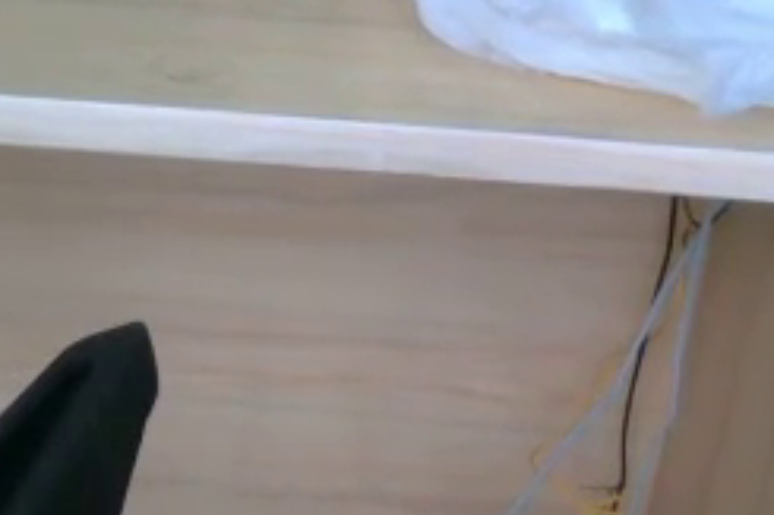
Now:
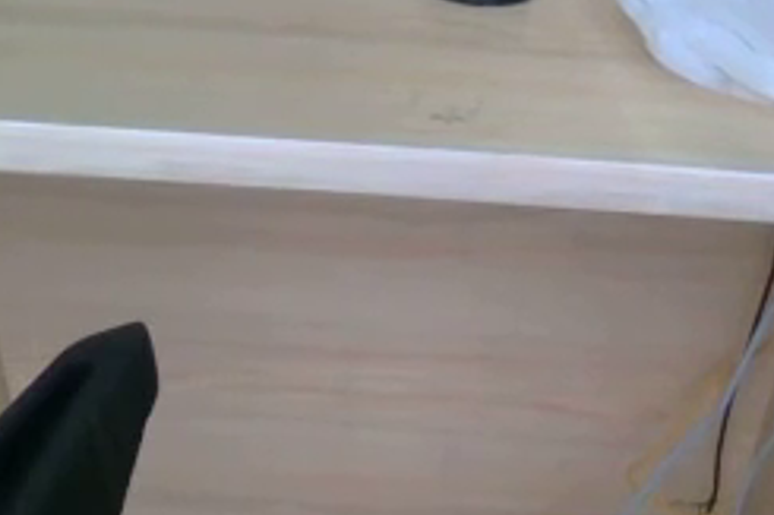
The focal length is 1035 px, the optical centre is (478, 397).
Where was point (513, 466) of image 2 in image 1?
[422, 448]
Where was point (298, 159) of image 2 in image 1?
[29, 113]
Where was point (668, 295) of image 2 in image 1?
[564, 278]
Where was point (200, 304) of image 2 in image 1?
[105, 282]
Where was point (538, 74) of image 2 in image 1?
[303, 38]
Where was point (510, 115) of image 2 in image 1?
[253, 74]
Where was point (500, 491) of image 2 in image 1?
[411, 473]
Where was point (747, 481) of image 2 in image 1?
[652, 466]
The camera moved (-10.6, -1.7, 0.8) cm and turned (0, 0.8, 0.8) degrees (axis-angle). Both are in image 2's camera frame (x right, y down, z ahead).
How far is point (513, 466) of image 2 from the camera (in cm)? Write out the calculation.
Same point in image 1: (422, 448)
Lens distortion: small
Corrected for the turn = (422, 448) rotated by (0, -0.8, -0.8) degrees = (408, 449)
Shift in x = 408 - 513 = -105 px
Pixels from centre = 408 - 478 = -70 px
Depth = (focal length * move right - pixels from centre * move ahead) / shift = (1035 * (-10.6) - (-70) * 0.8) / (-105) = (-10971 - (-56)) / (-105) = -10915 / (-105) = 104.0 cm
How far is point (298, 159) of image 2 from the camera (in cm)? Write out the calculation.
Same point in image 1: (29, 113)
Lens distortion: small
Corrected for the turn = (29, 113) rotated by (0, -0.8, -0.8) degrees = (8, 118)
Shift in x = 8 - 298 = -290 px
Pixels from centre = 8 - 478 = -470 px
Depth = (focal length * move right - pixels from centre * move ahead) / shift = (1035 * (-10.6) - (-470) * 0.8) / (-290) = (-10971 - (-376)) / (-290) = -10595 / (-290) = 36.5 cm
